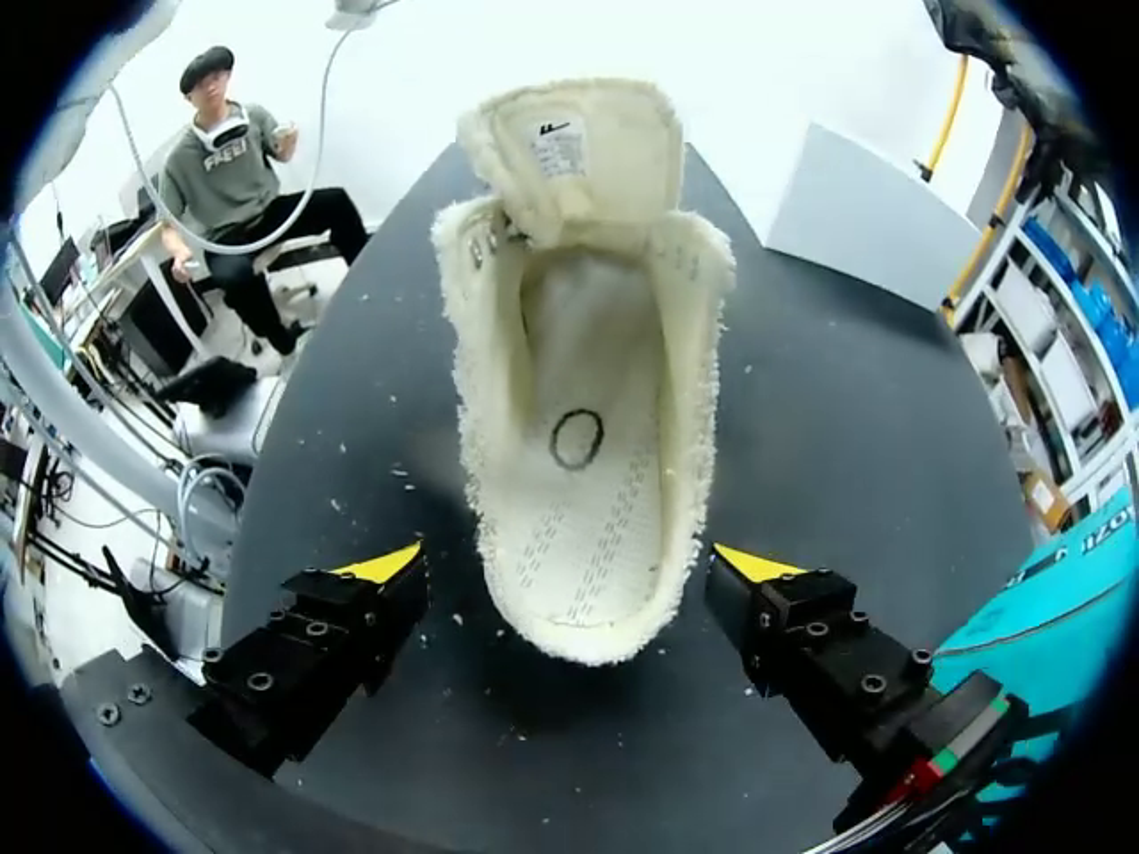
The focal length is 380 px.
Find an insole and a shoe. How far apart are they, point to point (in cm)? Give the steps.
Insole: at (579, 529), depth ≈ 14.4 cm
Shoe: at (582, 289), depth ≈ 22.6 cm
Gap in the image plane ≈ 12.5 cm
Depth gap = 22.6 − 14.4 = 8.2 cm
Straight-line distance = √(gap in the image plane² + depth gap²) = √(12.5² + 8.2²) = 14.9 cm
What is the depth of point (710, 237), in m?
0.105
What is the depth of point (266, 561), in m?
0.131
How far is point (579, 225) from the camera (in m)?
0.167
